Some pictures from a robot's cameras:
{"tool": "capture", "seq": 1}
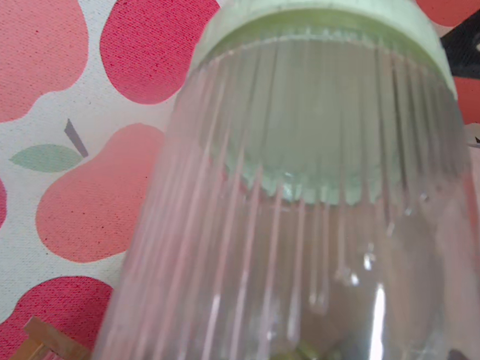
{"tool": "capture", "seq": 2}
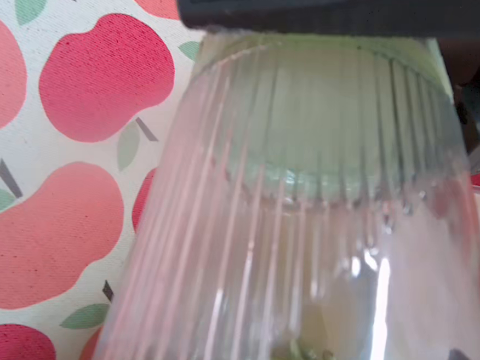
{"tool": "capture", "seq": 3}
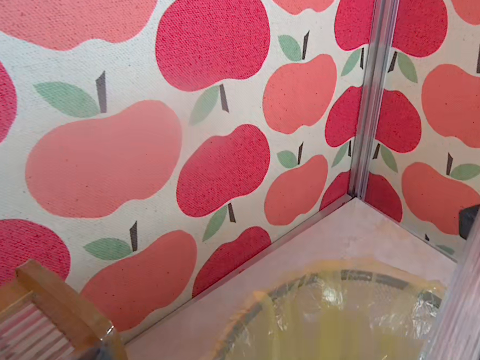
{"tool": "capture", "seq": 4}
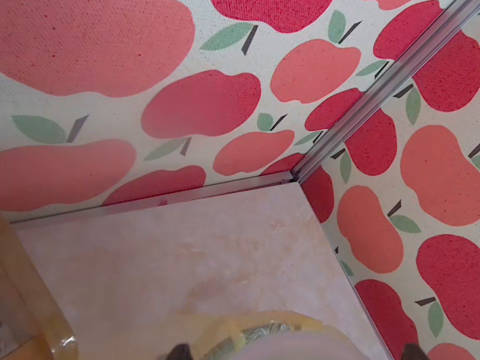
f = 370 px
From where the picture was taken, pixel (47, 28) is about 33.6 centimeters away.
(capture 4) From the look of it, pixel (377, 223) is 77.1 centimeters from the camera.
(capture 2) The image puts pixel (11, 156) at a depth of 47.2 centimeters.
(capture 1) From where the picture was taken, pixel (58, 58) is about 44.6 centimeters away.
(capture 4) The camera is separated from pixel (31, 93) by 38.7 centimeters.
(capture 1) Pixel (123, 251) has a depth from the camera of 53.1 centimeters.
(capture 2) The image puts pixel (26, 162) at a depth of 48.1 centimeters.
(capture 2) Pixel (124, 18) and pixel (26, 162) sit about 21.4 centimeters from each other.
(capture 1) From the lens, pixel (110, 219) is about 51.2 centimeters away.
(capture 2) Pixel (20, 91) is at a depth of 46.8 centimeters.
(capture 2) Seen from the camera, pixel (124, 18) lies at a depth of 52.7 centimeters.
